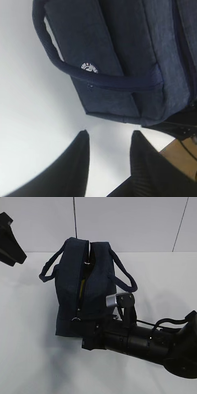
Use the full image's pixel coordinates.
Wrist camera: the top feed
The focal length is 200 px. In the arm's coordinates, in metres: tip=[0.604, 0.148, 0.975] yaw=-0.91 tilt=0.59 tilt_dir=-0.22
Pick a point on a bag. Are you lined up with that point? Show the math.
Bag: at (139, 61)
Going straight down, the gripper lands at: (45, 111)
Gap right in the picture ≈ 0.055 m
Gap up in the picture ≈ 0.060 m
Picture right, in the arm's axes = (cos(yaw), sin(yaw)) = (cos(-0.91), sin(-0.91)) = (0.614, -0.790)
Picture up, in the arm's axes = (-sin(yaw), cos(yaw)) = (0.790, 0.614)
Move = gap right × picture right + gap up × picture up = 0.055 × (0.614, -0.790) + 0.060 × (0.790, 0.614) = (0.081, -0.007) m
Goal = tip + move = (0.604, 0.148) + (0.081, -0.007) = (0.685, 0.141) m
Distance to move = √(0.081² + (-0.007)²) = 0.081 m
Lined up (within 0.02 m)? 0.081 ≥ 0.02, so no
